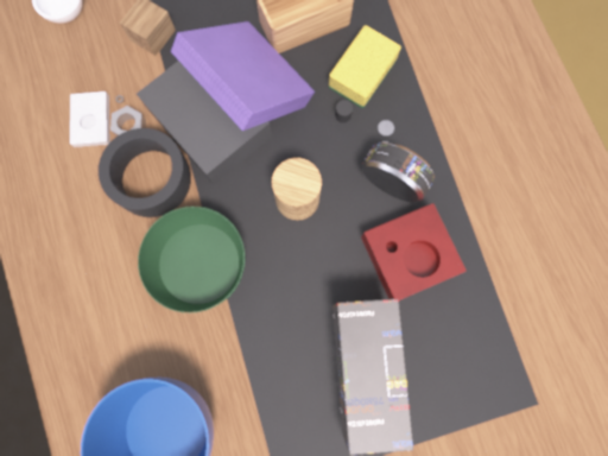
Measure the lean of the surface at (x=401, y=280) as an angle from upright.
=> 90°
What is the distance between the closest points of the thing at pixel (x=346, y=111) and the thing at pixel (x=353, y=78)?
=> 11 millimetres
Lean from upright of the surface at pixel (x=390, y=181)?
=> 0°
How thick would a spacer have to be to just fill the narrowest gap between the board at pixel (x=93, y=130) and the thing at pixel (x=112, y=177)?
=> 25 millimetres
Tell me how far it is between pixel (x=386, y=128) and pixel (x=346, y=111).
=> 61 millimetres
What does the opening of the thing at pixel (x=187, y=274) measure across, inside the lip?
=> 122 millimetres
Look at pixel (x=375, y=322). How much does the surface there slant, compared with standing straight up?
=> 90°
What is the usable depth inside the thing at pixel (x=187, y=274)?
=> 46 millimetres
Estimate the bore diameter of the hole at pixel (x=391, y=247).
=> 15 millimetres
